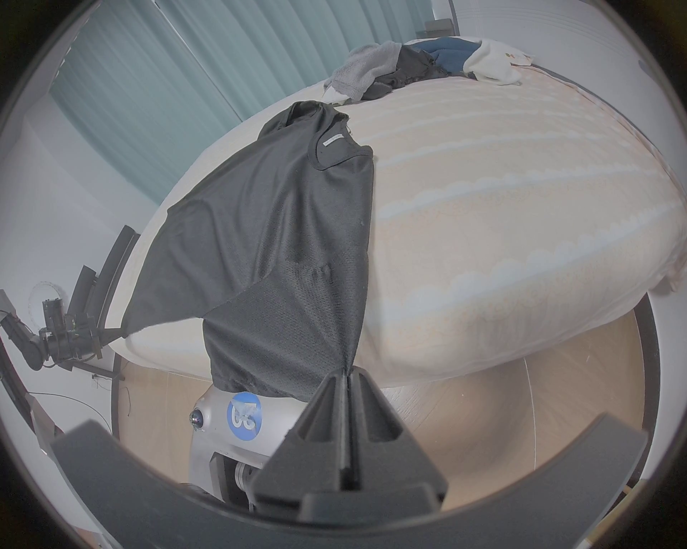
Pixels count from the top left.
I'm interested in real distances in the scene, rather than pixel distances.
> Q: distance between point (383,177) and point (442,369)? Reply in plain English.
Just about 17.3 cm.
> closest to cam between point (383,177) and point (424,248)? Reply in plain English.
Point (424,248) is closer.
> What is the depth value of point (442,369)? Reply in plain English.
I'd say 11.4 cm.
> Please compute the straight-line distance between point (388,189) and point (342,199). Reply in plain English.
About 4.3 cm, straight-line.
